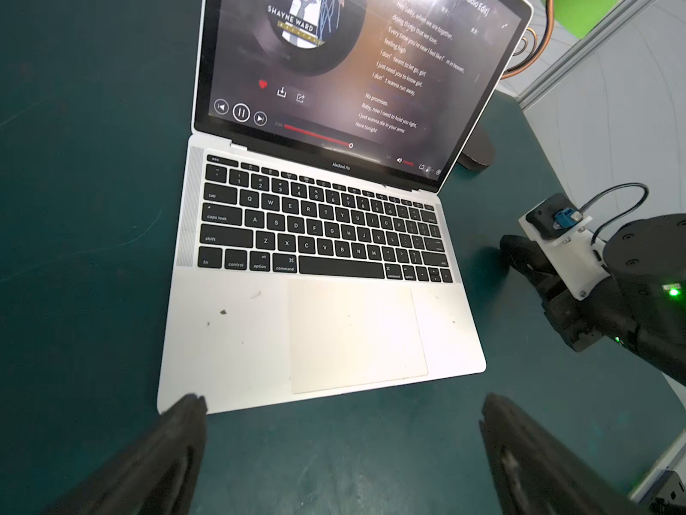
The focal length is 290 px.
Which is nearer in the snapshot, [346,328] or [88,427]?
[88,427]

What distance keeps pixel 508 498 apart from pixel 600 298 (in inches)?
10.59

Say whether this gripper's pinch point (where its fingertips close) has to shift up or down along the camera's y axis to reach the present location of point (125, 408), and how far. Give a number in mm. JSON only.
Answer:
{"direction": "down", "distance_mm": 35}

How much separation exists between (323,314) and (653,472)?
20.94 inches

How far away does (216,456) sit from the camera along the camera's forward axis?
0.606 ft

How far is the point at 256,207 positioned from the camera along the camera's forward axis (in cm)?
25.5

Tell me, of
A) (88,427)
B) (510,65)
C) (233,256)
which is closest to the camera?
(88,427)

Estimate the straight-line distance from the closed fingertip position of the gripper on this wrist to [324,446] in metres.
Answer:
0.147

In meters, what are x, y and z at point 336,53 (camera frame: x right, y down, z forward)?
(-0.005, -0.171, 0.253)

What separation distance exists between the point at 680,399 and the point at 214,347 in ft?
2.679

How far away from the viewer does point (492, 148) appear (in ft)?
1.663

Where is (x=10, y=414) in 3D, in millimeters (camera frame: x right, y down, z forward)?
(-172, 76, 152)

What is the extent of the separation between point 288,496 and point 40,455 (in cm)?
13.8

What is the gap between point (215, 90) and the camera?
239mm

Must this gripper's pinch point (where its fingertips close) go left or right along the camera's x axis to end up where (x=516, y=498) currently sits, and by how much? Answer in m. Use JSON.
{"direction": "right", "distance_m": 0.048}

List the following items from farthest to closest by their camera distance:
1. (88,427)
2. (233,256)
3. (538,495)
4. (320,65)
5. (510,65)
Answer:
(510,65)
(320,65)
(233,256)
(88,427)
(538,495)

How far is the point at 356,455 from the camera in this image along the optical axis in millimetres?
225

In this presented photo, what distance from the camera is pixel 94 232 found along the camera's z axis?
196 mm

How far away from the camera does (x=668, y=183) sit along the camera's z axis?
0.556 m

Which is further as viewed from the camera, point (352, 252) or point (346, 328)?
point (352, 252)

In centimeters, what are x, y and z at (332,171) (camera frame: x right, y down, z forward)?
(-1.2, -9.1, 32.0)

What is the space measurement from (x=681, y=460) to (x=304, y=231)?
677 millimetres

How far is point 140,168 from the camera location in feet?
0.742

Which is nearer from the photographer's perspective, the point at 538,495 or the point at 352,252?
the point at 538,495

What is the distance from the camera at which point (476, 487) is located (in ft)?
0.869

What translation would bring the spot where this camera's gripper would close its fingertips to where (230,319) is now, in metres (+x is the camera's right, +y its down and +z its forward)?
(-0.083, -0.006, 0.116)

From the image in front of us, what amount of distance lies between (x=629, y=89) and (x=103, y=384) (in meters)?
0.956
